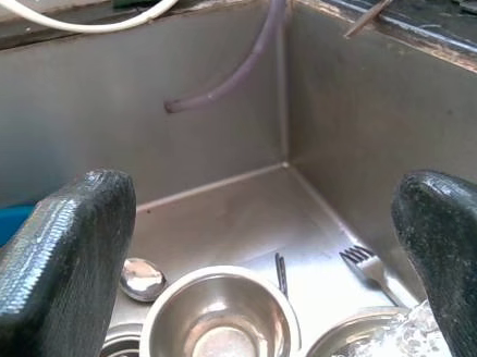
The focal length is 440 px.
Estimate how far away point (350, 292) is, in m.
0.411
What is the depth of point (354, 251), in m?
0.441
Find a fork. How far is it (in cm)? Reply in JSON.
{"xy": [362, 260], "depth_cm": 42.7}
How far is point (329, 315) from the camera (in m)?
0.395
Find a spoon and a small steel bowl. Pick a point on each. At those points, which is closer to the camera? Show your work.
Spoon: pixel (142, 281), depth ≈ 43.4 cm
Small steel bowl: pixel (219, 336), depth ≈ 38.6 cm
Depths: 38.6 < 43.4
Closer: small steel bowl
